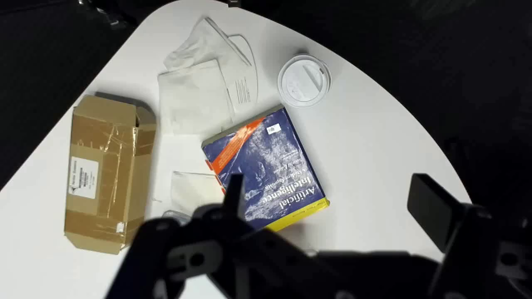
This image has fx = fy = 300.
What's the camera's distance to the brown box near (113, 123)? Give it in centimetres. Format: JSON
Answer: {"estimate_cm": 54.9}
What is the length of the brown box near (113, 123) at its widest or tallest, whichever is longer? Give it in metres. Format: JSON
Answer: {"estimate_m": 0.307}
